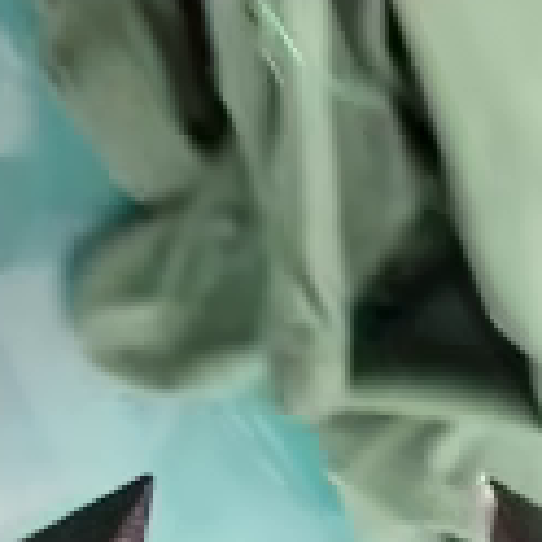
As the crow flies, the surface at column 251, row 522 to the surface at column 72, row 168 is 13.4 cm.
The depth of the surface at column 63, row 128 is 31.1 cm.
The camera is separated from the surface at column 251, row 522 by 35.6 cm.
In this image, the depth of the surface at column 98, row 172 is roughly 31.6 cm.
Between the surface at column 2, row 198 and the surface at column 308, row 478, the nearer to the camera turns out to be the surface at column 2, row 198.
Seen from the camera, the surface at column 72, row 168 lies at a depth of 31.4 cm.
